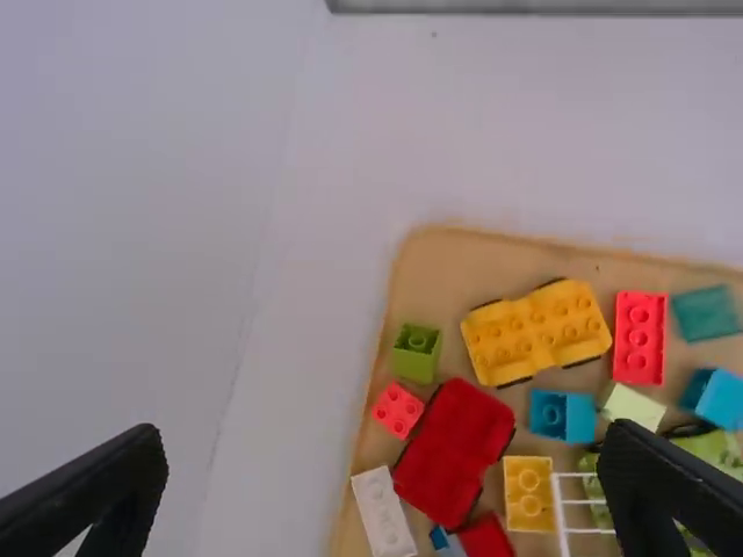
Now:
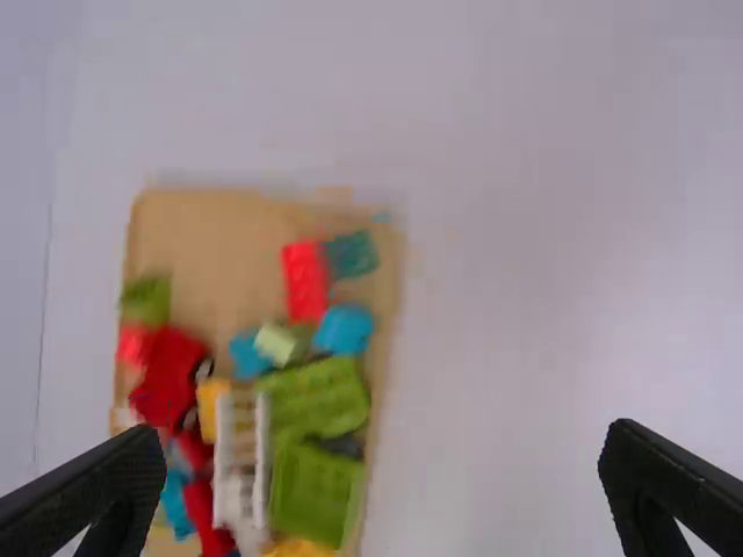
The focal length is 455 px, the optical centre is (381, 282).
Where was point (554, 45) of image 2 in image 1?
out of view
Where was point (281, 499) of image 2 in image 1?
out of view
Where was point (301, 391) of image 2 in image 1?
hidden
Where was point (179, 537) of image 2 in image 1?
out of view
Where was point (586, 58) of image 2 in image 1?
out of view
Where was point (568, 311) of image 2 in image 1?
out of view
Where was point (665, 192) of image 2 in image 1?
out of view
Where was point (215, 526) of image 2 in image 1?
out of view
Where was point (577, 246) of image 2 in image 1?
out of view
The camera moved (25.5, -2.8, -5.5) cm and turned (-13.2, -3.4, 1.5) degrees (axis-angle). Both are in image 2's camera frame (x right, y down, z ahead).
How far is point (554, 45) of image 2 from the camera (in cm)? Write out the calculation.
Match in image 1: out of view, so can't triangulate
Depth ≈ 30.2 cm
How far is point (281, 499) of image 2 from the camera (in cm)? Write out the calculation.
Match in image 1: out of view, so can't triangulate
Depth ≈ 33.8 cm
